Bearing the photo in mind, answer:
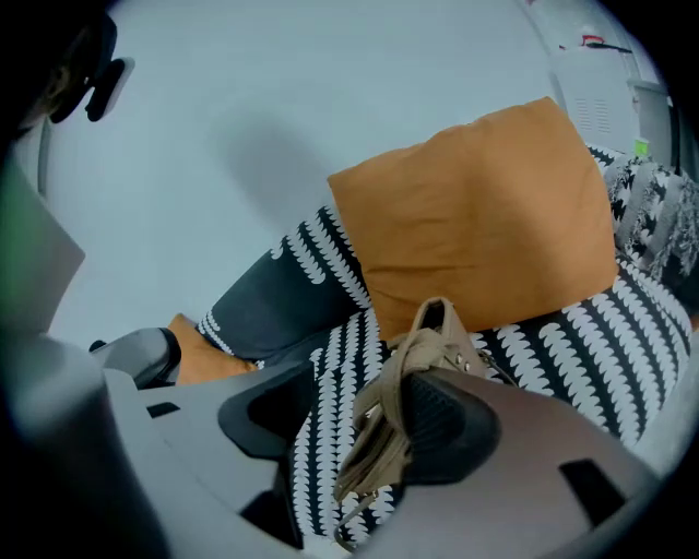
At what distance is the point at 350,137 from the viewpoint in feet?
1.150

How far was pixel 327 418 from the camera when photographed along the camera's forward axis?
30.2 cm

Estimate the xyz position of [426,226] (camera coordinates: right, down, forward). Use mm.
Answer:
(117, -85, 243)

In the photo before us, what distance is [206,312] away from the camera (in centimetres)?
62.3

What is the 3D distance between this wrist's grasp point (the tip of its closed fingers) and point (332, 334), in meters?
0.441

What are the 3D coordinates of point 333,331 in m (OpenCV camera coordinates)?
(-0.062, 0.171, 0.536)

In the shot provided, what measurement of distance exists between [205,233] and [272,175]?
1.025ft

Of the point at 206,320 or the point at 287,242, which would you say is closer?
the point at 287,242

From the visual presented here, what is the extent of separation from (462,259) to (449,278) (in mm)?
38

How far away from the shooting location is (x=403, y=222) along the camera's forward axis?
0.259 m

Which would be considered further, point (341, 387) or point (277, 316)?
point (277, 316)

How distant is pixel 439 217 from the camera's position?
0.230 meters

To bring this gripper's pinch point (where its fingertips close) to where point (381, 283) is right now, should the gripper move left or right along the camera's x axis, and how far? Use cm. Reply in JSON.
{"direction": "right", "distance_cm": 6.4}

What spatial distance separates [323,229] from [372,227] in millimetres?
166

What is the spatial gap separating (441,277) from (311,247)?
1.060ft

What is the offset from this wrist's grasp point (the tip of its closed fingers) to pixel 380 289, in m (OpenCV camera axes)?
(0.063, -0.034, 0.216)

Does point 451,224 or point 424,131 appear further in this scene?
point 424,131

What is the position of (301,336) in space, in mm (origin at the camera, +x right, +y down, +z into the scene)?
(-185, 209, 576)

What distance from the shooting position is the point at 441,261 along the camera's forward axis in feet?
0.808

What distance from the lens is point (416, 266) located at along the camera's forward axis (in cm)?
26.9

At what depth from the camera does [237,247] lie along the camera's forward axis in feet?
1.600

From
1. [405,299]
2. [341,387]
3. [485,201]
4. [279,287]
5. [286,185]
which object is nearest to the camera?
[485,201]

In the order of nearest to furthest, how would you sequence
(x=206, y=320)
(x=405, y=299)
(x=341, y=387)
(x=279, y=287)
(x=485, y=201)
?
(x=485, y=201)
(x=405, y=299)
(x=341, y=387)
(x=279, y=287)
(x=206, y=320)

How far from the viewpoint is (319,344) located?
526 mm

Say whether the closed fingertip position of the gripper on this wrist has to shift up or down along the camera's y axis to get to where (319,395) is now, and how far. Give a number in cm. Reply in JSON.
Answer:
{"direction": "down", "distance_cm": 23.5}

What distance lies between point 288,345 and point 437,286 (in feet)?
1.871

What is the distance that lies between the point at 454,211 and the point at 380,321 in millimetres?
258
